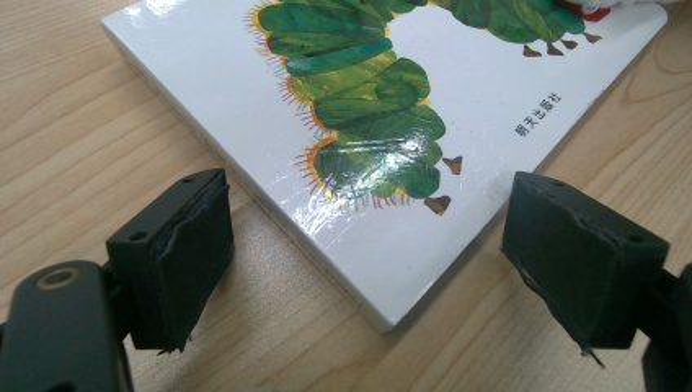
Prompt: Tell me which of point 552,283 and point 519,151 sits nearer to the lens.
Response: point 552,283

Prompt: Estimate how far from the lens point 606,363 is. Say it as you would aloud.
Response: ten centimetres

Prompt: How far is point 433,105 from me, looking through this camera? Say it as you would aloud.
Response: eleven centimetres

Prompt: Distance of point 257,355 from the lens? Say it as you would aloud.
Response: nine centimetres

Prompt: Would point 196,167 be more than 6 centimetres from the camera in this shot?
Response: yes

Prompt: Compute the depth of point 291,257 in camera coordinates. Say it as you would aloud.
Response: ten centimetres

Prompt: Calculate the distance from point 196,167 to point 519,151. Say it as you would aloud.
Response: ten centimetres

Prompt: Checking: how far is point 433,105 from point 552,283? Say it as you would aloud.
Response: six centimetres

